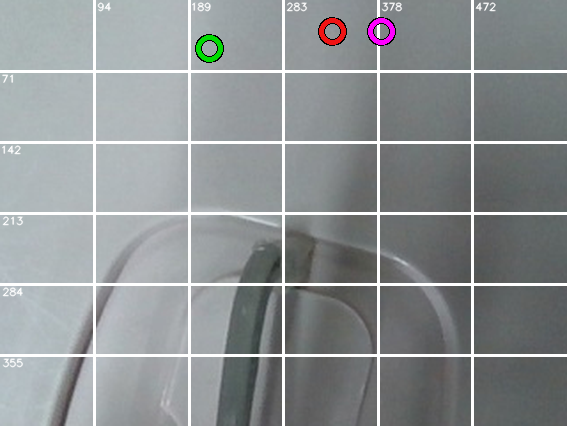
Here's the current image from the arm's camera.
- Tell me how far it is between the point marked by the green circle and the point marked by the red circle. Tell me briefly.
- Estimated: 3.9cm.
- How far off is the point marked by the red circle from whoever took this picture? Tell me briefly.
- Its depth is about 22.5cm.
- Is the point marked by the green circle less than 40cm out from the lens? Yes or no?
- Yes.
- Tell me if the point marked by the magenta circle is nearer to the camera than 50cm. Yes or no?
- Yes.
